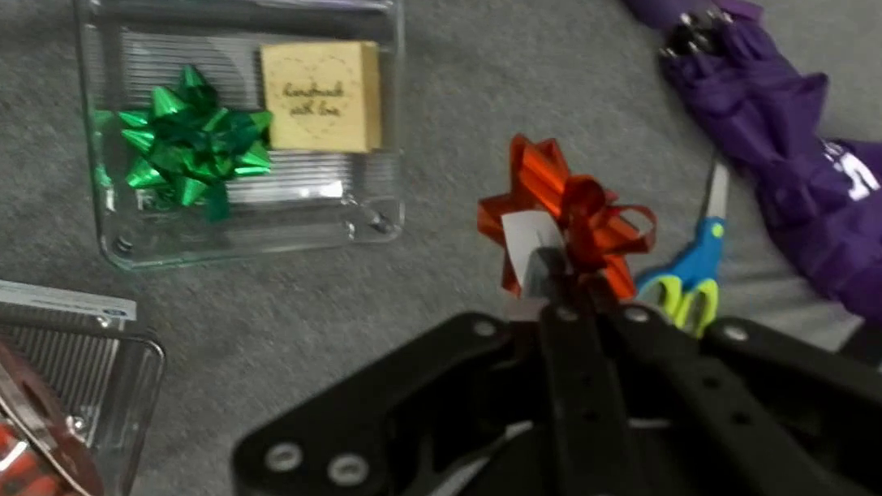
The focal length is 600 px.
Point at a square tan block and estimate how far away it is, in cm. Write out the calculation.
Pixel: (323, 97)
Edge pixels: (265, 99), (381, 96)
Apparent span = sqrt((381 - 265)**2 + (99 - 96)**2) = 116 px
True span ~ 5.7 cm
Depth = focal length * true span / apparent span = 600 * 5.7 / 116 = 29.5 cm
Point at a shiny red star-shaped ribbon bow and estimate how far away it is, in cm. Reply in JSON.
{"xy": [594, 231], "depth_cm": 15.3}
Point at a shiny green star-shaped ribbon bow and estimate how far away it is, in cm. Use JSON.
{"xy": [196, 138], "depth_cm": 27.6}
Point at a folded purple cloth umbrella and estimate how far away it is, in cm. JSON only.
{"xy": [796, 148], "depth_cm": 42.7}
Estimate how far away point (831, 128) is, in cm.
50.7
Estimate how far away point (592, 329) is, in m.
0.12
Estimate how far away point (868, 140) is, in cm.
53.3
